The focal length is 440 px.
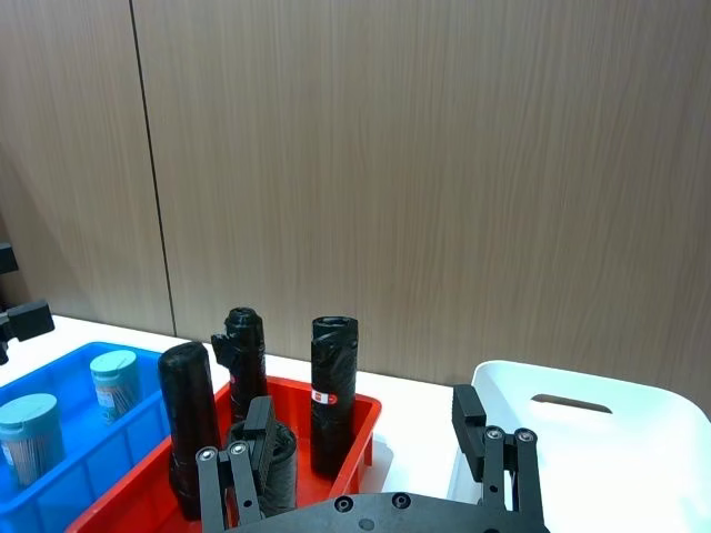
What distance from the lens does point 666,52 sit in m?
0.44

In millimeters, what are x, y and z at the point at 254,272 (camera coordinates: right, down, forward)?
(-150, 8, 669)

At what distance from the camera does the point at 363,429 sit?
425mm

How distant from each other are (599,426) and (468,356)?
192 mm

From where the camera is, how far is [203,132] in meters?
0.63

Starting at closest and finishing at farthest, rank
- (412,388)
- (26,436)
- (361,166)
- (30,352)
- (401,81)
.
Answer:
(26,436), (401,81), (361,166), (412,388), (30,352)

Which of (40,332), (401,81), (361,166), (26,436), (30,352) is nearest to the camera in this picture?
(40,332)

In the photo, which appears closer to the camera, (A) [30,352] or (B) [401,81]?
(B) [401,81]

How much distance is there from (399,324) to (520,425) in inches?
8.22

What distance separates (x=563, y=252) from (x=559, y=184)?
8.2 centimetres

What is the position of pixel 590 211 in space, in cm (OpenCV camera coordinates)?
(27.6, -6.5, 50.5)

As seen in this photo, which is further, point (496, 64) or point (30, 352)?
point (30, 352)

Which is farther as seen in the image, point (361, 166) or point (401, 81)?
point (361, 166)

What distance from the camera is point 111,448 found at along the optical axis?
41.4 centimetres

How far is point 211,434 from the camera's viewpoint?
0.39 m

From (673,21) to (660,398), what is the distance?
0.37 metres

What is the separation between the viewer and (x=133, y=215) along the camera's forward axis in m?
0.71

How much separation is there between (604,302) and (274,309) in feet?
1.49

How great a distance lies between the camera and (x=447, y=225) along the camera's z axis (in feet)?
1.84

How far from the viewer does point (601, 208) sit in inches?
19.71

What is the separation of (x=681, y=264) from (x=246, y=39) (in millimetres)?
597

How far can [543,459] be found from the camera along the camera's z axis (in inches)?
18.28

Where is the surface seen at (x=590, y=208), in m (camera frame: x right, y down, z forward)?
(0.275, -0.068, 0.504)
